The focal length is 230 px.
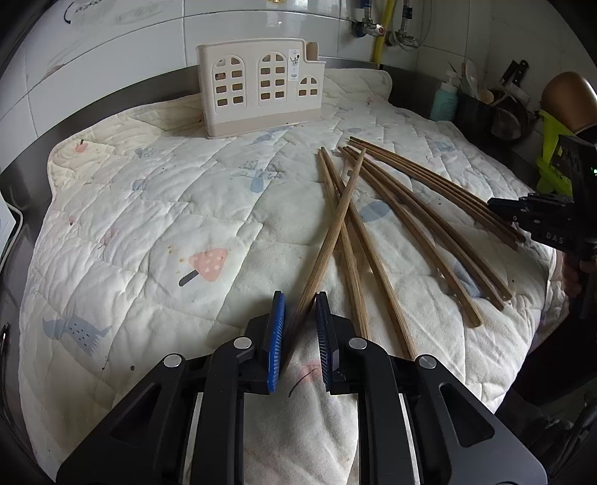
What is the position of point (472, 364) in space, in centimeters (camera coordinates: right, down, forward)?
(10.2, 7.3, 9.4)

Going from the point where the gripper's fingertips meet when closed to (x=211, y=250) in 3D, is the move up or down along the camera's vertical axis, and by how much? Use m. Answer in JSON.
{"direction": "up", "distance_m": 0.029}

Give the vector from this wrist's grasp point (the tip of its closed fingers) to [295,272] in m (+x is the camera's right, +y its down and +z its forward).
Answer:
(-0.003, -0.016, 0.009)

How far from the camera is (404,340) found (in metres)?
0.107

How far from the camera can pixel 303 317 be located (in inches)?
4.66

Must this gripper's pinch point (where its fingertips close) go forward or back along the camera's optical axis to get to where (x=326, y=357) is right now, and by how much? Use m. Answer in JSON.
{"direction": "back", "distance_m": 0.057}

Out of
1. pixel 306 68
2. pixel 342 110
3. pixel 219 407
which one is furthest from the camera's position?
pixel 342 110

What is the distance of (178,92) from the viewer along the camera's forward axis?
29.0 cm

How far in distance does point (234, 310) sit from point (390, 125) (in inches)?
15.63

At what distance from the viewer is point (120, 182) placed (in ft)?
0.708

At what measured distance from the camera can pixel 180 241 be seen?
0.153 metres

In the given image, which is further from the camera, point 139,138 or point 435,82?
point 435,82

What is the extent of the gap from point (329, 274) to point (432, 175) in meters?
0.186

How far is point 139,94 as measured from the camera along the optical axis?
0.251 metres

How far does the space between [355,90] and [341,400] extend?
56.9 cm

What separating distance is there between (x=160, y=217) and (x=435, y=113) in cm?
64.6

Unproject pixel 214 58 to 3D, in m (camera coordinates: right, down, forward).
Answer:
(-0.109, -0.232, 0.207)

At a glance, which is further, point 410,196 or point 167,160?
point 167,160

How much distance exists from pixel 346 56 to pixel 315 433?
63.2cm

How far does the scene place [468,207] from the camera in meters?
0.190

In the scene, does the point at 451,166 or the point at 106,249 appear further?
the point at 451,166

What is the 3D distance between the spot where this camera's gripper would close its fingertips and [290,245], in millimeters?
40

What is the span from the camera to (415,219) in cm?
17.9

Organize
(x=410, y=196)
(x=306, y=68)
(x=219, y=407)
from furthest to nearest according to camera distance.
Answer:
1. (x=306, y=68)
2. (x=410, y=196)
3. (x=219, y=407)

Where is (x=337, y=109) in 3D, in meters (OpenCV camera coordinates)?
(0.075, -0.267, 0.409)

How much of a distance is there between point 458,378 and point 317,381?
81 millimetres

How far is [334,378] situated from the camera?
65 millimetres
